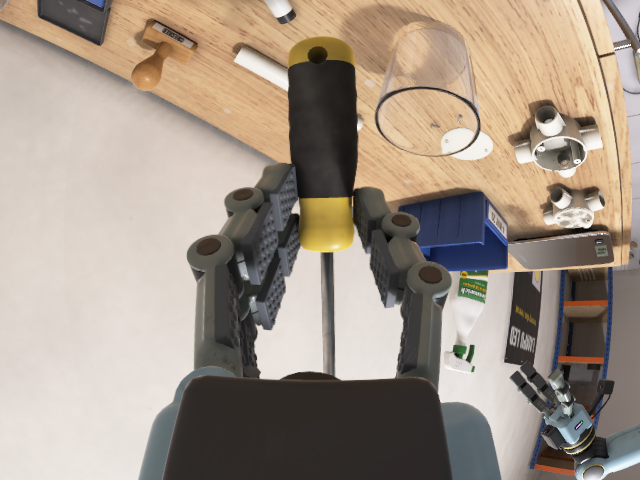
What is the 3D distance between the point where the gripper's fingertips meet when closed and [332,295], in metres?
0.039

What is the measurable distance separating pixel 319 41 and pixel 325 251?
0.095 meters

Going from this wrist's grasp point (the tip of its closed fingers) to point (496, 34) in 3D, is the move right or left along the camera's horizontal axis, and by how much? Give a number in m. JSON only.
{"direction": "right", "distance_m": 0.144}

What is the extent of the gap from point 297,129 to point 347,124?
22 mm

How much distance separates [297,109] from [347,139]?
0.084 ft

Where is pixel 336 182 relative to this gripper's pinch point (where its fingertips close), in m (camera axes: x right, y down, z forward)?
(0.004, -0.013, -0.008)

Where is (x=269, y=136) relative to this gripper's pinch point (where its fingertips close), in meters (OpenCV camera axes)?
(-0.075, -0.138, 0.305)

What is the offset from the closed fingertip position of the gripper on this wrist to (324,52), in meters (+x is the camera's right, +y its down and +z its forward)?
(-0.001, -0.074, -0.013)

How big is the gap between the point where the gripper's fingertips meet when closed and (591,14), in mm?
265

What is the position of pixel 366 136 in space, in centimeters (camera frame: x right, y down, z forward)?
(5.9, -13.2, 40.0)

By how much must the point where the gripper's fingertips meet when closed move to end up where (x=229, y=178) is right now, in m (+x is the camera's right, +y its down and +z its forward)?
(-0.139, -0.082, 0.330)

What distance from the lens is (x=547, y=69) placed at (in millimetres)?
215

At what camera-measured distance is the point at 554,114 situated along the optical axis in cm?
25.1

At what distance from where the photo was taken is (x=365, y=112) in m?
0.356

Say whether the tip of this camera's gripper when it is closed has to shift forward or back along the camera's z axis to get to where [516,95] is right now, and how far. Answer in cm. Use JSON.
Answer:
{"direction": "forward", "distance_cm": 11.4}

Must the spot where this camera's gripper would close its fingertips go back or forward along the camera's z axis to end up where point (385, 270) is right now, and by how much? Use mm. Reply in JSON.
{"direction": "back", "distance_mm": 40}

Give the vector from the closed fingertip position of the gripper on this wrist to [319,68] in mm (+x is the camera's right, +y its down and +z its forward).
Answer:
(-3, -63, -17)

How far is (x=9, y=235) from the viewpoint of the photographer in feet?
0.882

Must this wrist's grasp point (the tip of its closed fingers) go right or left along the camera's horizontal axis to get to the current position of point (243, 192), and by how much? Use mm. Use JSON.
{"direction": "left", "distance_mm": 31}

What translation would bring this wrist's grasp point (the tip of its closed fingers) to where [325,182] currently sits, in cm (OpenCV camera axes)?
(0.0, -1.3, -0.8)
